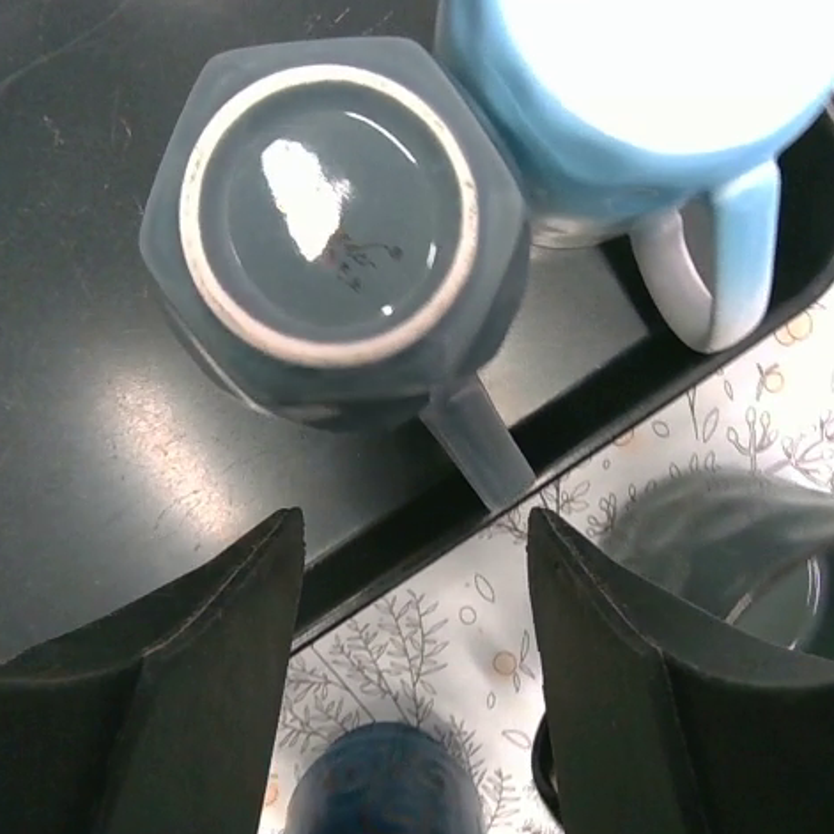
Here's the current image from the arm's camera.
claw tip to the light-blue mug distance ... 3.6 inches
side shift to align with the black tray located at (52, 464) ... left 4.6 inches
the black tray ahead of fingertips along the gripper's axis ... 2.1 inches
